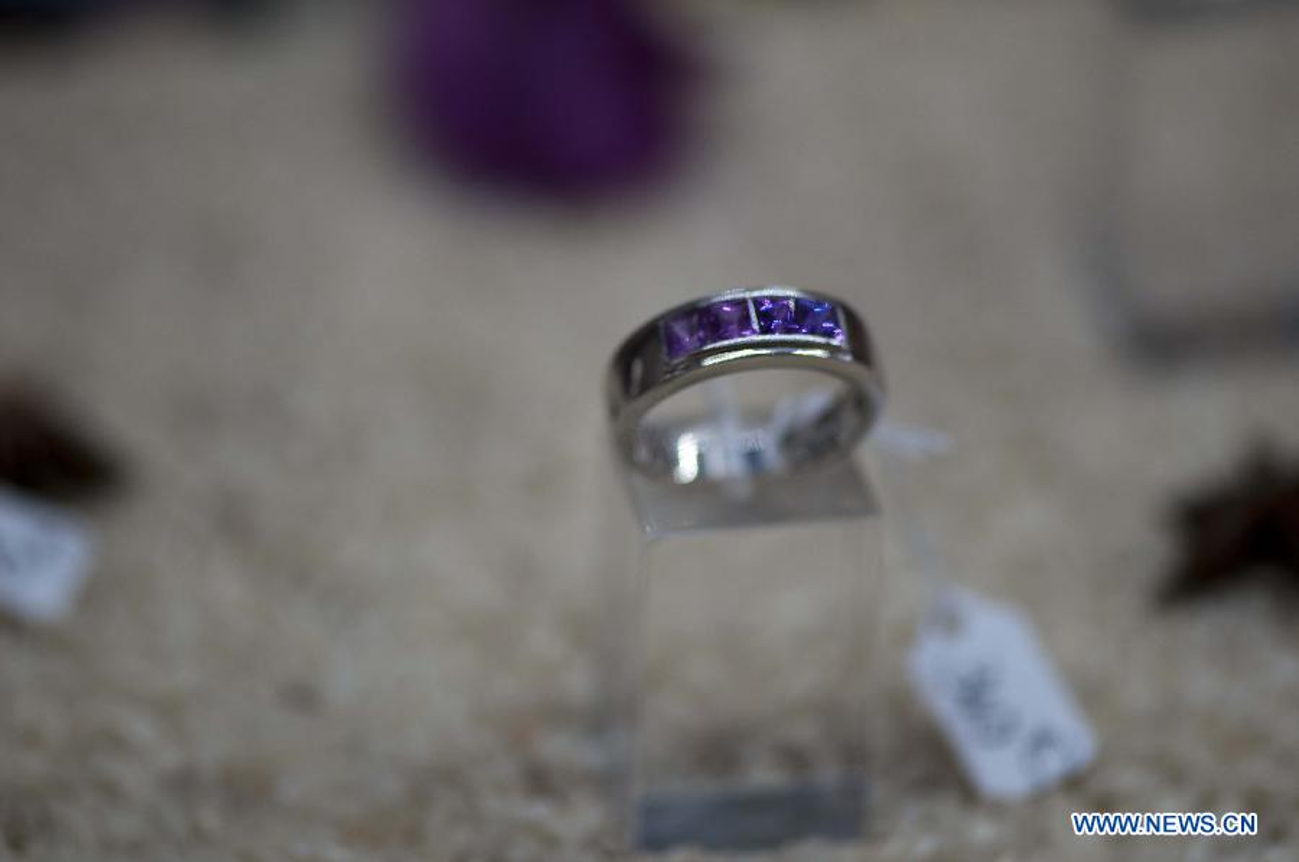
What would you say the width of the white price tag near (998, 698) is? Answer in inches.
0.4 in
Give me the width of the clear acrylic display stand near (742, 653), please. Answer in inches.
0.9 in
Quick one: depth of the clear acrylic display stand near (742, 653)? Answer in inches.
7.7 in
